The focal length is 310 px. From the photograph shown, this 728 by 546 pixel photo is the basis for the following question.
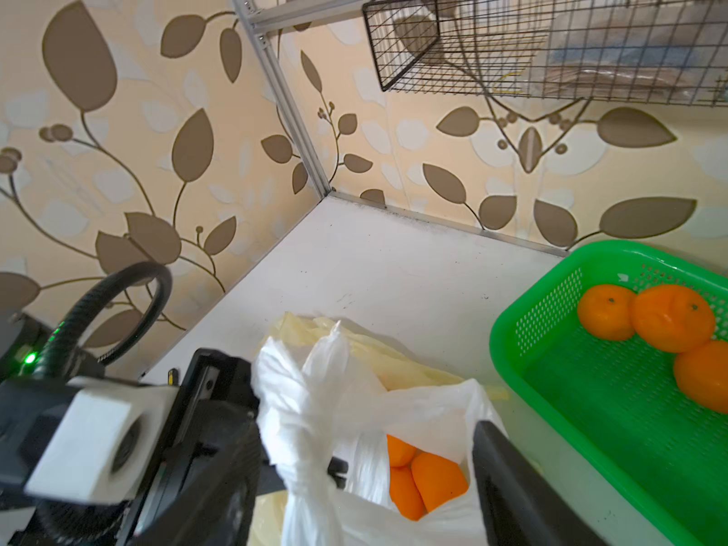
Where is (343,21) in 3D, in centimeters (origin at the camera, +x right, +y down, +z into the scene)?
(-3.7, -42.7, 54.7)

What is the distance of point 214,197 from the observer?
74.5 centimetres

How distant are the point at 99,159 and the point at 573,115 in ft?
2.67

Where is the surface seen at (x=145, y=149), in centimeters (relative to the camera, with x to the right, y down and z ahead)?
(-44.9, -23.8, 62.0)

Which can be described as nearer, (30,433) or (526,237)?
(30,433)

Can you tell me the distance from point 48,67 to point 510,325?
2.684 ft

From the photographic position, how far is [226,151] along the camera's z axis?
73.4cm

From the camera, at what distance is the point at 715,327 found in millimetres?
366

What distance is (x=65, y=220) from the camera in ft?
1.86

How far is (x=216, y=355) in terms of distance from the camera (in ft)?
0.69

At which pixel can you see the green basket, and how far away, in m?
[533,331], 0.443 m

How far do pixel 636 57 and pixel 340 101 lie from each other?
0.55 metres

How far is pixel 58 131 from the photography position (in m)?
0.53

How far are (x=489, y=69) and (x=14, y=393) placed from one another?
561 millimetres

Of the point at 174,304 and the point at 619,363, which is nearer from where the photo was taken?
the point at 619,363

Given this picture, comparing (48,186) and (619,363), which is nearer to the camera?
(619,363)

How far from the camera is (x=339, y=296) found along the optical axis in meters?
0.65

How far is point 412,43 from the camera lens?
0.49 metres
